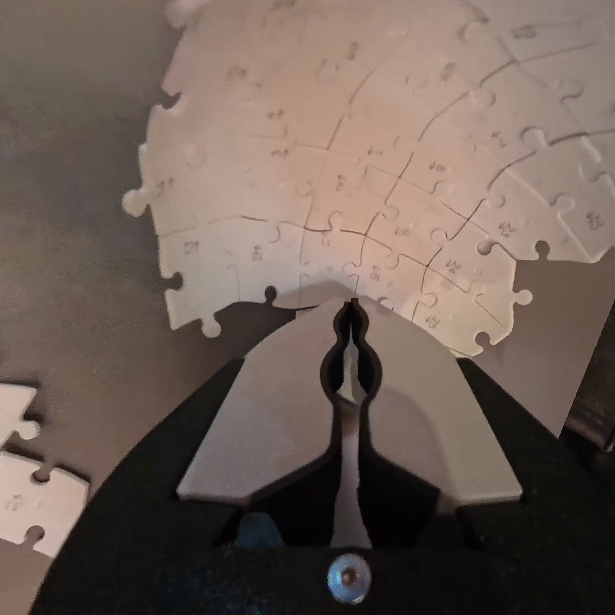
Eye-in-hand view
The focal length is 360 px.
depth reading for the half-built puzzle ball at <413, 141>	101mm
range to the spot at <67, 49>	132mm
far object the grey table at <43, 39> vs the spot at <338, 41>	the grey table at <43, 39>
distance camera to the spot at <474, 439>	68mm
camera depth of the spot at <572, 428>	236mm
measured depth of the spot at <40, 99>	131mm
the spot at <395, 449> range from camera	68mm
